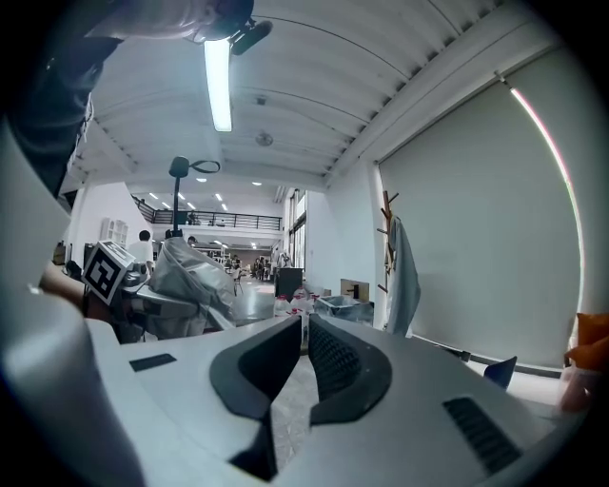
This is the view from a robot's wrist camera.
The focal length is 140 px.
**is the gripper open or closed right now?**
it looks closed or very nearly closed, with the finger tips almost touching.

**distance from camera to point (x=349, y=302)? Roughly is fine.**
1.7 m

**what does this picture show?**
a wide fisheye view from a gripper looking out over a large white indoor workspace, with a coat stand on the right and a marker cube on the left.

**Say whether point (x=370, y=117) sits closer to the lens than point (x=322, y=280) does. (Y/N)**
Y

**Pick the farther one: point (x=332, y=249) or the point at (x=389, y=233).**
Point (x=332, y=249)

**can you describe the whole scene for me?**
it's a fisheye view inside a big, bright indoor space with a white ribbed ceiling and an upper level with a railing in the back. a wooden coat stand with a greyish garment on it is by a large pale panel on the right, and on the left there's a cube with a black and white marker next to something covered in silvery grey material. black gripper fingers stick out at the bottom, and some people can be seen further back.

